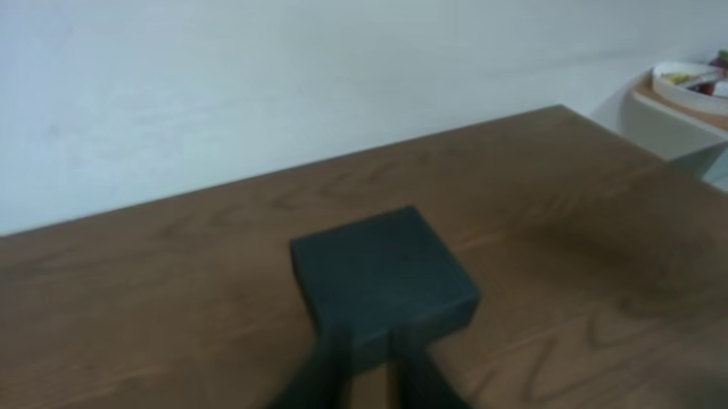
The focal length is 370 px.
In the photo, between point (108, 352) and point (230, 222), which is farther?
point (230, 222)

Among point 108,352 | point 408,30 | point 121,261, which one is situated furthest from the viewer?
point 408,30

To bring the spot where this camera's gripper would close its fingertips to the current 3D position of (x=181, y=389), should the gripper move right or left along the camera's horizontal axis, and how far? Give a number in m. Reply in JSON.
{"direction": "left", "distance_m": 0.222}

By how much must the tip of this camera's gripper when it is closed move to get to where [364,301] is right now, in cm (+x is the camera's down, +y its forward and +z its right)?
(8.3, 35.1, -0.2)

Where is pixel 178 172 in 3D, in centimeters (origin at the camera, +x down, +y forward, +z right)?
(-6.4, 71.8, -36.9)

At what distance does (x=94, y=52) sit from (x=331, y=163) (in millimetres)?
442

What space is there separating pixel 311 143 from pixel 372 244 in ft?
1.23

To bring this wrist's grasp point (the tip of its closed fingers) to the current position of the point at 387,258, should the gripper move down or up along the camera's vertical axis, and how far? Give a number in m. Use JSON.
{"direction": "down", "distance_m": 0.038}

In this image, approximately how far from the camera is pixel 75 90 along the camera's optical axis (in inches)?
22.59

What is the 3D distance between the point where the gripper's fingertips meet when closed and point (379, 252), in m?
0.41

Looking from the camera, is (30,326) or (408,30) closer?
(30,326)

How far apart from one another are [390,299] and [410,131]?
1.819 ft

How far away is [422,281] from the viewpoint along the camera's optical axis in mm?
474

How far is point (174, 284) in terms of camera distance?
552 mm

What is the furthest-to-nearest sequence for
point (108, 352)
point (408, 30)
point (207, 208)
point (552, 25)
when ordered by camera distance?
point (552, 25), point (408, 30), point (207, 208), point (108, 352)

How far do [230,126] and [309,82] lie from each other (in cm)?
17.8

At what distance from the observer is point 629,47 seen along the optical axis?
1087 mm

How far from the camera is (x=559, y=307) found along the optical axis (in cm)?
55.0

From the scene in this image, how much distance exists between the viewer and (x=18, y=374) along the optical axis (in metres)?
0.44

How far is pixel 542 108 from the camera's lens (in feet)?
3.46

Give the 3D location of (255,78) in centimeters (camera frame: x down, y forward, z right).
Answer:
(-23.4, 68.4, -20.7)

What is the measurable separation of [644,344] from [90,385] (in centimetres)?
72.2

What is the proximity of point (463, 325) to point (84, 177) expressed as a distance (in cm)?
68.8

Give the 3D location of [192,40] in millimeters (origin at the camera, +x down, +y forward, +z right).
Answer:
(-272, 605, -288)

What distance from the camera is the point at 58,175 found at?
633 millimetres

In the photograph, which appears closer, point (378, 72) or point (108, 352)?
point (108, 352)

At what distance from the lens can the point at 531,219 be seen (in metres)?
0.69
